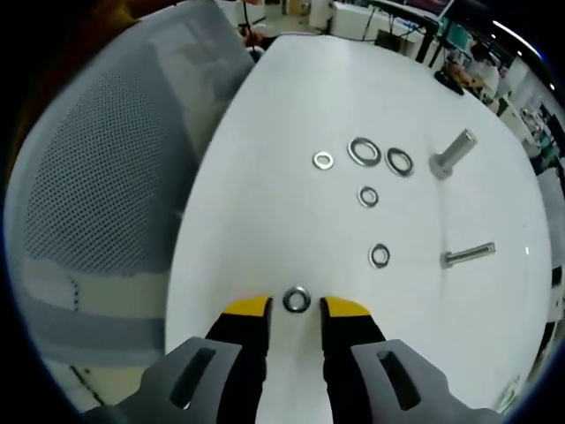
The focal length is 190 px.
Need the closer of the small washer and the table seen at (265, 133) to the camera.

the small washer

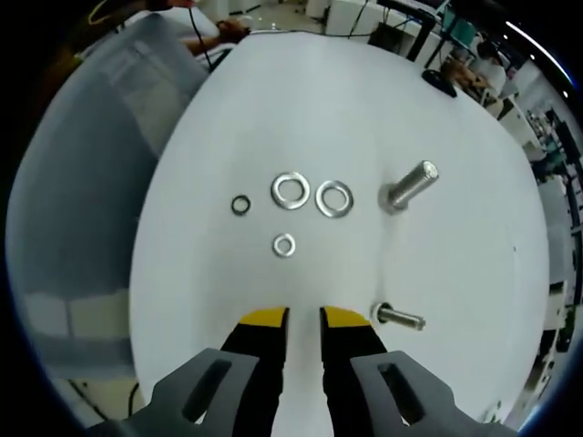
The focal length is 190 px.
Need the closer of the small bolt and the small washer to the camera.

the small bolt

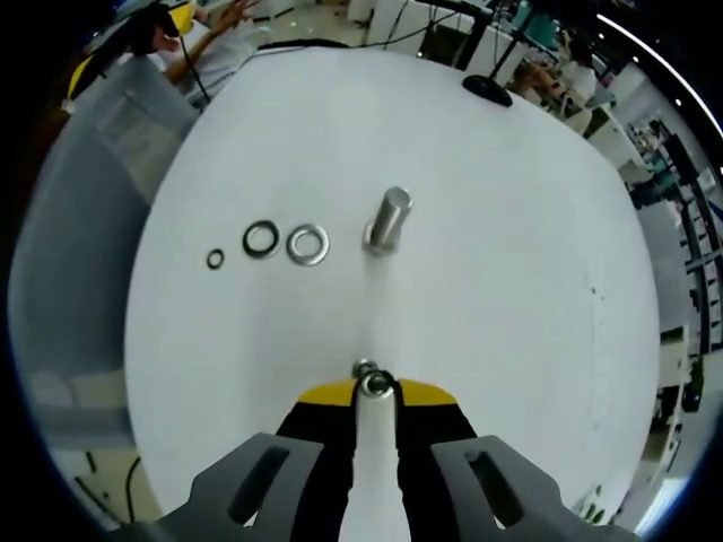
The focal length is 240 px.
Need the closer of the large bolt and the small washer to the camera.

the small washer

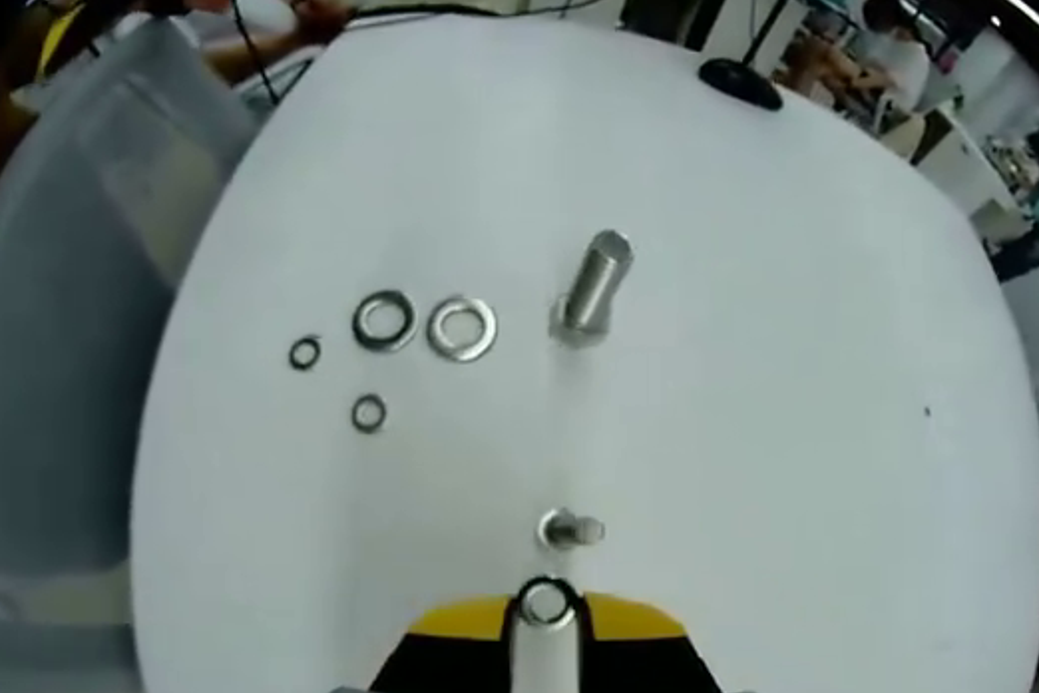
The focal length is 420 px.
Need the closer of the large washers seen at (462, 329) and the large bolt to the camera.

the large bolt

